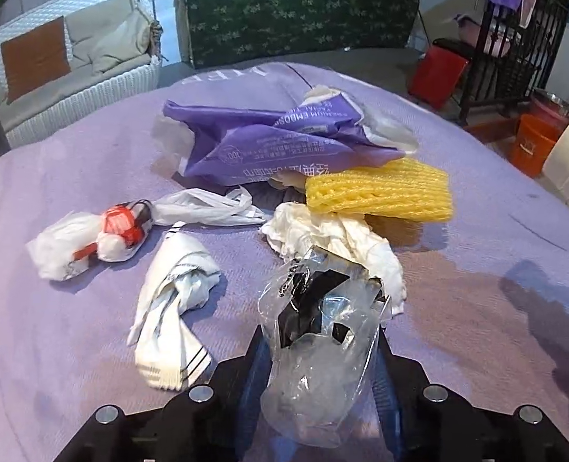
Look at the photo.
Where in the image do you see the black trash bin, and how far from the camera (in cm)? There isn't a black trash bin in this view.
Point to a thin knotted white bag. <209, 209>
If I drew a straight line from point <391, 365> to point <307, 74>, how long would it be? Roughly is fine. Use a full sentence. The distance of point <391, 365> from point <307, 74> is about 33 cm.
Point to a crumpled purple tissue pack wrapper, then give the depth in cm. <278, 141>, 19 cm
